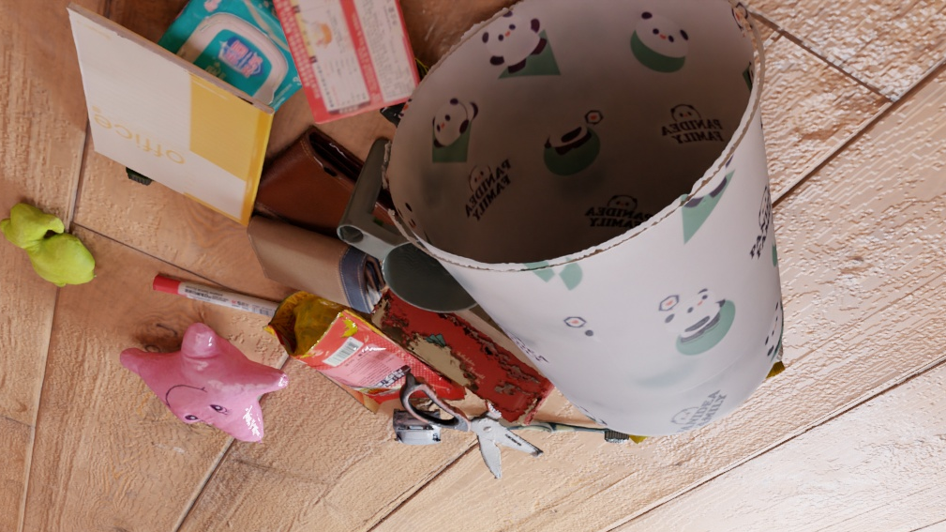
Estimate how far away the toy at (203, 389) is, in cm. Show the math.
Opposite edges: (122, 351), (263, 437)
True size: about 18.6 cm
Size in pixels = sqrt((263 - 122)^2 + (437 - 351)^2) = 165 px
Focal length: about 860 px
Depth = focal length * true size / size in pixels = 860 * 18.6 / 165 = 96.9 cm
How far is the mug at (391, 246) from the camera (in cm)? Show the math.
Opposite edges: (375, 139), (467, 310)
True size: about 15.2 cm
Size in pixels = sqrt((467 - 375)^2 + (310 - 139)^2) = 194 px
Depth = focal length * true size / size in pixels = 860 * 15.2 / 194 = 67.4 cm
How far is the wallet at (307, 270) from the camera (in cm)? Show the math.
Opposite edges: (249, 240), (385, 287)
True size: about 12.8 cm
Size in pixels = sqrt((385 - 249)^2 + (287 - 240)^2) = 144 px
Depth = focal length * true size / size in pixels = 860 * 12.8 / 144 = 76.4 cm
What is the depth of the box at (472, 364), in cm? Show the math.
Opposite edges: (382, 296), (538, 407)
True size: about 16.8 cm
Size in pixels = sqrt((538 - 382)^2 + (407 - 296)^2) = 191 px
Depth = focal length * true size / size in pixels = 860 * 16.8 / 191 = 75.6 cm
